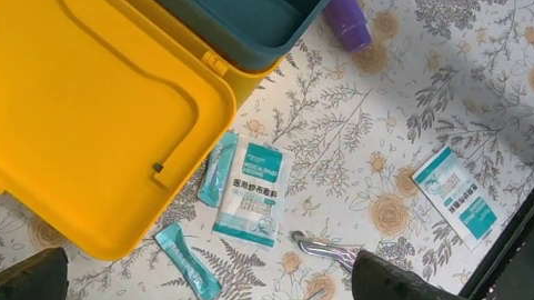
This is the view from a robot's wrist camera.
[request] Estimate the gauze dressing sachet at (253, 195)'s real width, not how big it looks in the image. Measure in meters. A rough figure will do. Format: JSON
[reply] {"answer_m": 0.06}
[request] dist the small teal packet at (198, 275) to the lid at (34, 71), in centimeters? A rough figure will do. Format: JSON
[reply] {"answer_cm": 22}
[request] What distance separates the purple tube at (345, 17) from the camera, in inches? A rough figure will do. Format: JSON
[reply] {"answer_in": 19}
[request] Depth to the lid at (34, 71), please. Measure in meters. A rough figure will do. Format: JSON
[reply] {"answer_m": 0.36}
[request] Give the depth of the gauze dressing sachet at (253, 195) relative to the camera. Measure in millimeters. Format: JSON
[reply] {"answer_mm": 456}
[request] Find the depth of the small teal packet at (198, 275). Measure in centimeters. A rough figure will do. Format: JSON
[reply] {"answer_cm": 43}
